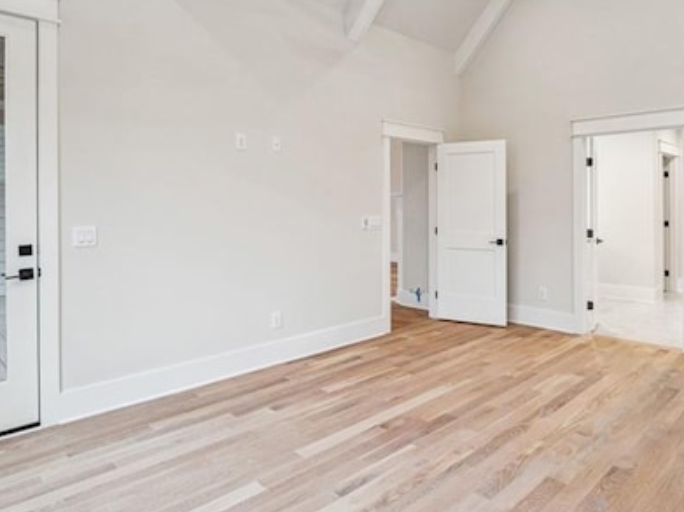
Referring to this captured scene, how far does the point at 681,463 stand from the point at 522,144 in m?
3.73

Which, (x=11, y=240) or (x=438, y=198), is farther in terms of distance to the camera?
(x=438, y=198)

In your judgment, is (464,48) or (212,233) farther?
(464,48)

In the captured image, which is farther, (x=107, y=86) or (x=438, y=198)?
(x=438, y=198)

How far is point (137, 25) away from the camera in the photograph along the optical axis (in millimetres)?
3510

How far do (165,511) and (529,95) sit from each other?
4.98m

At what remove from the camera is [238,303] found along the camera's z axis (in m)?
4.18

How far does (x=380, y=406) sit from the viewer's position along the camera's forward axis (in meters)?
3.44

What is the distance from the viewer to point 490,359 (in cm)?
435

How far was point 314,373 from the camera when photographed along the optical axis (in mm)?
4173

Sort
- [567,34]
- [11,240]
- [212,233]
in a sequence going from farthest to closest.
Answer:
[567,34], [212,233], [11,240]

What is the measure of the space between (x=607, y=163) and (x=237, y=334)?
233 inches

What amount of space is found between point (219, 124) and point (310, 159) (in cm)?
90

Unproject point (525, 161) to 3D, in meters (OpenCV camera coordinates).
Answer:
(2.06, -1.06, 5.39)

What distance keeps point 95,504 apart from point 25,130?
213 centimetres

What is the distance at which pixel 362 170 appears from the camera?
501cm

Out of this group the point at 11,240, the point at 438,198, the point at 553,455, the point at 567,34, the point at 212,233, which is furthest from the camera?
the point at 438,198

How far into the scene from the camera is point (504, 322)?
539cm

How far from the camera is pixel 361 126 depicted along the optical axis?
4.95m

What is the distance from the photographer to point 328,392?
3.74m

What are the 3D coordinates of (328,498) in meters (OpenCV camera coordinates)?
(-0.05, 1.10, 2.41)

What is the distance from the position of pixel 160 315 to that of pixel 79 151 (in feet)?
3.99

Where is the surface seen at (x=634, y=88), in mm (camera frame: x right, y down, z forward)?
(2820, -1619, 4472)
